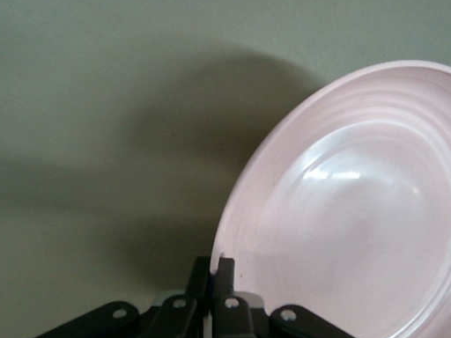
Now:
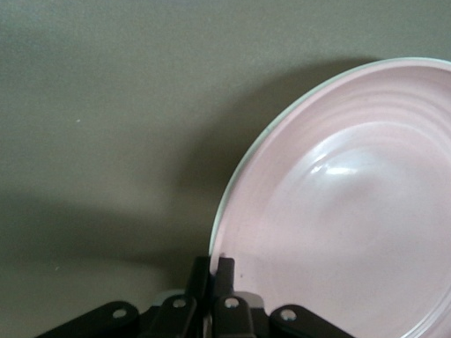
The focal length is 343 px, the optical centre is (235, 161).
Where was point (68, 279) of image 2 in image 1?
[156, 239]
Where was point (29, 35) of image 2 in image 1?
[136, 79]
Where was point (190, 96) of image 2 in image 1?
[238, 114]
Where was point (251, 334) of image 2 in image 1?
on the gripper
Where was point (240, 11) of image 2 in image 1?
[271, 57]
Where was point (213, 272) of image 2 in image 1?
on the gripper
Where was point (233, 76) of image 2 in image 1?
[266, 100]
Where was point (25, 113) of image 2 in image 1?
[132, 130]
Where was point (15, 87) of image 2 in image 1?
[126, 113]
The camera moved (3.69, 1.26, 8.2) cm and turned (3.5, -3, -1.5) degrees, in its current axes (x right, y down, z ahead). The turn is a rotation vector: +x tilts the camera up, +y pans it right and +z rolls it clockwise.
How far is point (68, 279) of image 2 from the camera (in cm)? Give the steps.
Match in image 1: (156, 239)
Lens distortion: small
Without the rotation = (156, 239) rotated by (-3.5, 3, 1.5) degrees = (171, 259)
Disparity in x = 171 − 68 = 103 px
Pixels from centre = 171 − 235 = -64 px
Depth = (focal length × move right − pixels from centre × move ahead) / disparity = (343 × 3.69 − (-64) × 8.2) / 103 = (1265.67 − (-524.8)) / 103 = 1790.47 / 103 = 17.4 cm
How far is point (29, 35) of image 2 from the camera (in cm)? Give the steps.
Match in image 1: (136, 79)
Lens distortion: small
Without the rotation = (136, 79) rotated by (-3.5, 3, 1.5) degrees = (158, 100)
Disparity in x = 158 − 29 = 129 px
Pixels from centre = 158 − 235 = -77 px
Depth = (focal length × move right − pixels from centre × move ahead) / disparity = (343 × 3.69 − (-77) × 8.2) / 129 = (1265.67 − (-631.4)) / 129 = 1897.07 / 129 = 14.7 cm
